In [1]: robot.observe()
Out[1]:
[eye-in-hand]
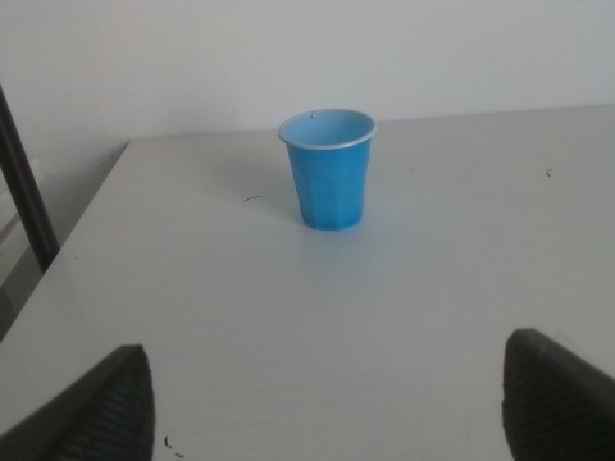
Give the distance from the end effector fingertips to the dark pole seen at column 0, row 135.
~379mm
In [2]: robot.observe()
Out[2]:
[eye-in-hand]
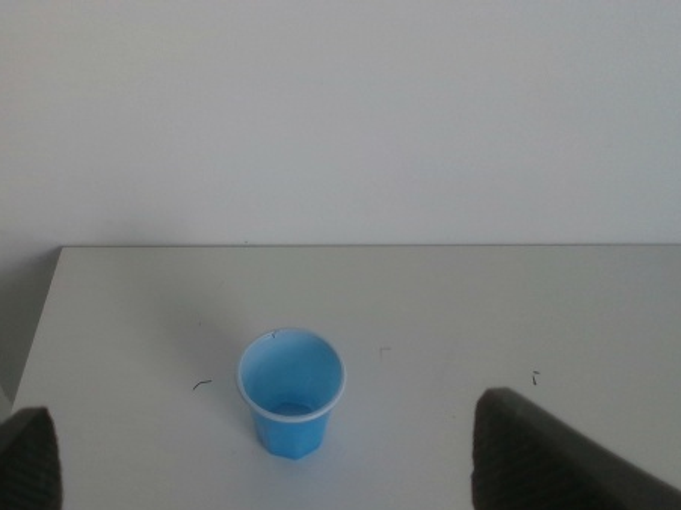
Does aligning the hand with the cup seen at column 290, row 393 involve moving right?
yep
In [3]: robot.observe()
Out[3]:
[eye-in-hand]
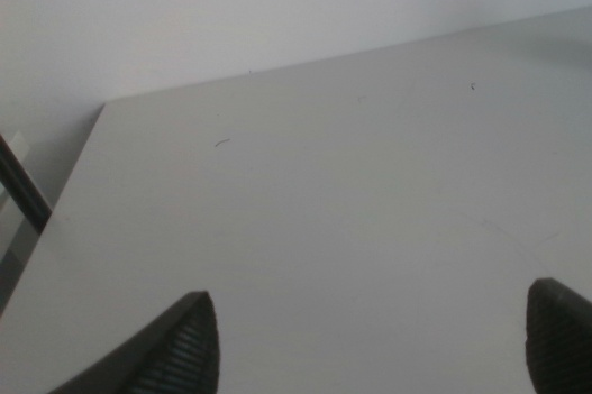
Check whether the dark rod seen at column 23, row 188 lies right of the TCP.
nope
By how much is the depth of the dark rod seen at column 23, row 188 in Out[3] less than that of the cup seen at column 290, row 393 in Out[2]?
96mm
